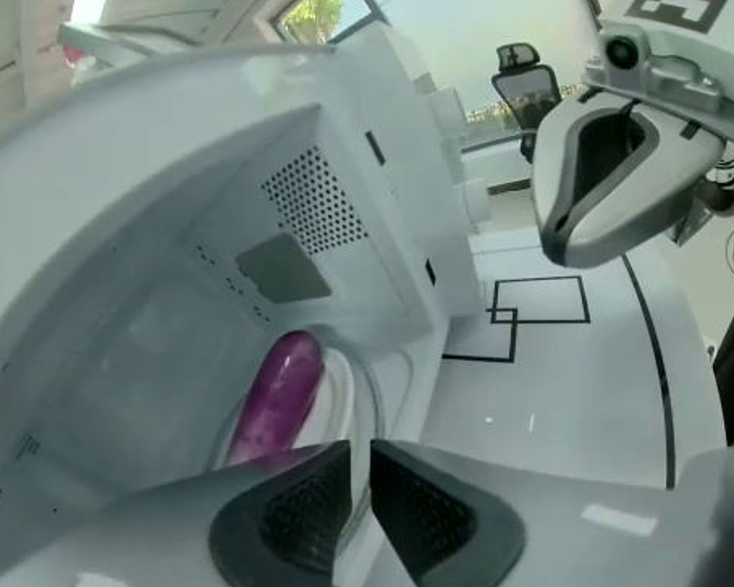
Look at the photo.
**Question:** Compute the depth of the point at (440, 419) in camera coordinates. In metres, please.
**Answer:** 0.173 m

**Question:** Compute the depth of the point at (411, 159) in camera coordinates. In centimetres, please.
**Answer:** 15.2 cm

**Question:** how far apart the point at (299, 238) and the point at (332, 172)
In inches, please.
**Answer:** 2.3 in

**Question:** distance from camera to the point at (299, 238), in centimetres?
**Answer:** 17.4 cm

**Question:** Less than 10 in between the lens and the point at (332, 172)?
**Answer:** yes

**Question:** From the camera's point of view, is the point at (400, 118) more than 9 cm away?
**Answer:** yes

